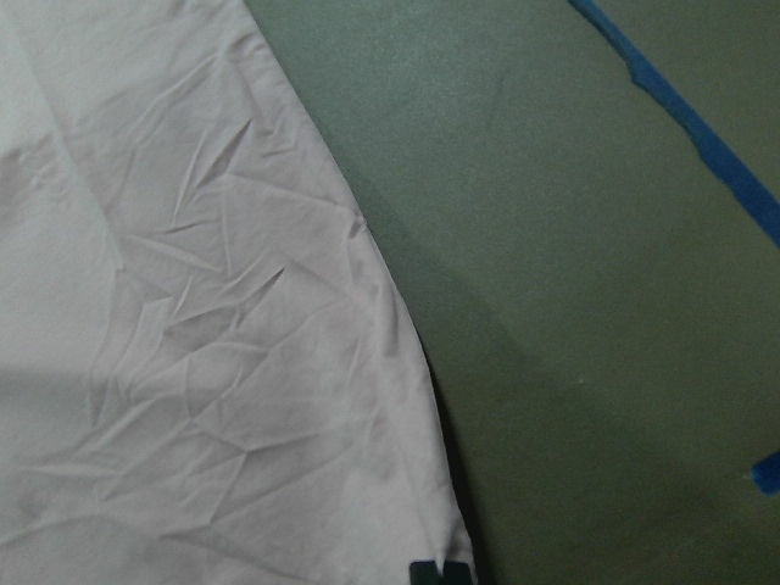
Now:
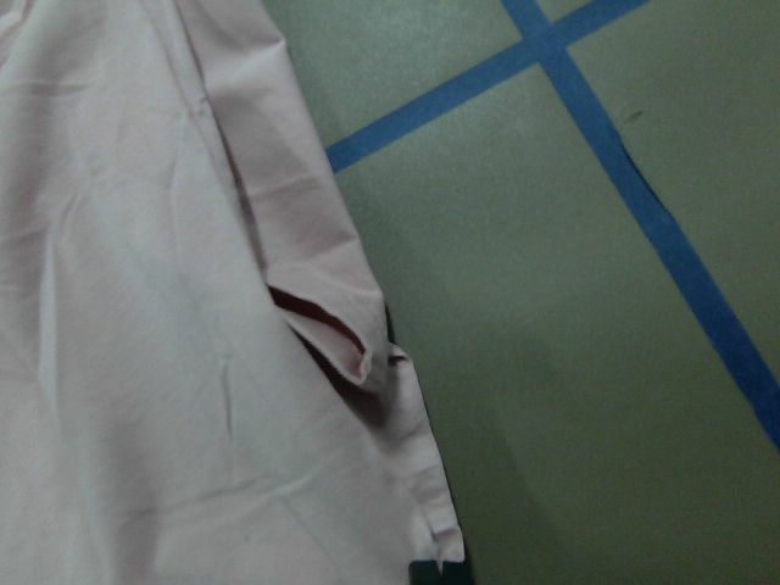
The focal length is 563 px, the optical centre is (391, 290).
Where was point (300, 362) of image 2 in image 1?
out of view
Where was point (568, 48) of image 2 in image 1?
out of view
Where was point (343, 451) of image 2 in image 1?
out of view
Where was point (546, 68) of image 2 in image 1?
out of view
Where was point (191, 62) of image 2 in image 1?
out of view
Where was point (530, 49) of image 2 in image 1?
out of view
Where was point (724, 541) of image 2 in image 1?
out of view
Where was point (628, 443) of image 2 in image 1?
out of view
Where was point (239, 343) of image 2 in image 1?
out of view
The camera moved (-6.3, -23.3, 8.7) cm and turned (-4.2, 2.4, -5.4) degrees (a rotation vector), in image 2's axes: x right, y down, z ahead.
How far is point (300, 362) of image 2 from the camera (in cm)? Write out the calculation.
Match in image 1: out of view, so can't triangulate
Depth ≈ 18.2 cm
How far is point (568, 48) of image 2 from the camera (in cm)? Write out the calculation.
Match in image 1: out of view, so can't triangulate
Depth ≈ 18.9 cm
